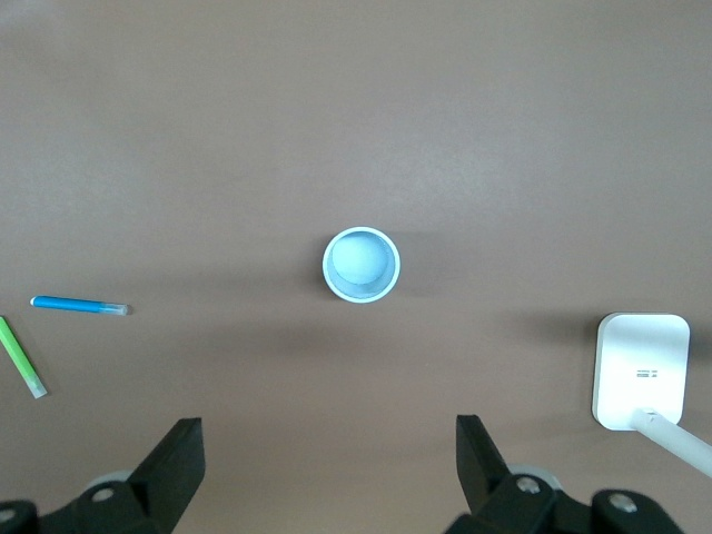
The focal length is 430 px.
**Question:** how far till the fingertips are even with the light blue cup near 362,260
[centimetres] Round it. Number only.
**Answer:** 43

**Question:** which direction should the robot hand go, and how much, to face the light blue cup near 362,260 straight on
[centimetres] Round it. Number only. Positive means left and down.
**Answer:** -2, -2

